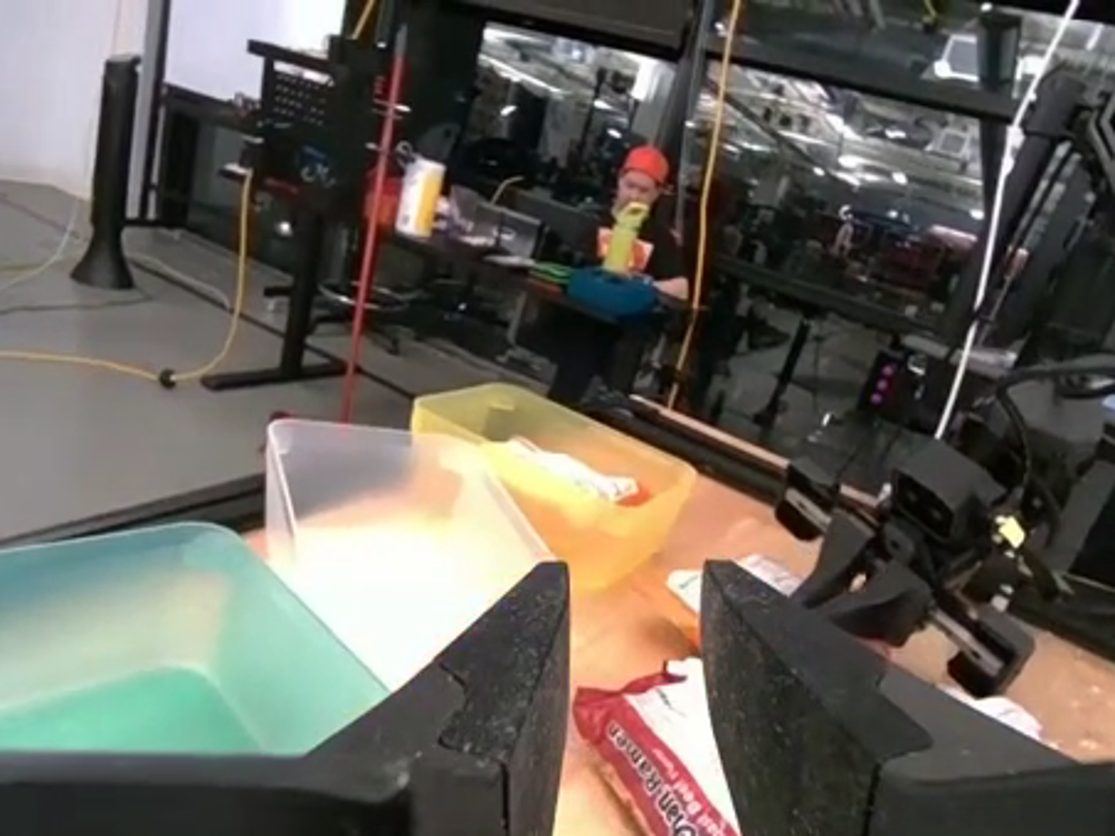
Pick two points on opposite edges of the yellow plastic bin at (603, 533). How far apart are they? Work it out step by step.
Real size ≈ 19.3 cm
Edge pixels: (412, 418), (661, 542)
Apparent size = √((661 − 412)² + (542 − 418)²) = 278 px
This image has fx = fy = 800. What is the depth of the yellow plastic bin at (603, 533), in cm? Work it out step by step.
Distance from the camera = focal length × real size ÷ apparent size = 800 × 19.3 ÷ 278 = 55.5 cm
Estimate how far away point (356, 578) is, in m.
0.454
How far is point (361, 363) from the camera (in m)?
3.397
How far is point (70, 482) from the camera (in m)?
1.974
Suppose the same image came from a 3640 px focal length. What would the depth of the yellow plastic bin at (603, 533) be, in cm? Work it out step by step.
Distance from the camera = focal length × real size ÷ apparent size = 3640 × 19.3 ÷ 278 = 252.7 cm
